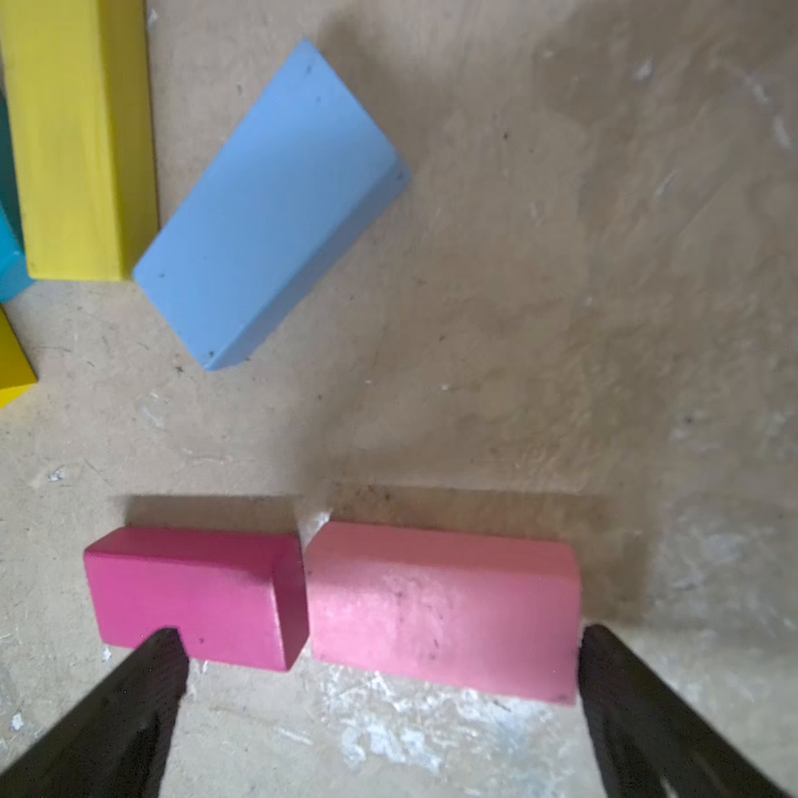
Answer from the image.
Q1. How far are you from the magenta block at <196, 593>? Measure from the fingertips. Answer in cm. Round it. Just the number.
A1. 5

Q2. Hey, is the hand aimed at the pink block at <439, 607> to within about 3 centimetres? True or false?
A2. True.

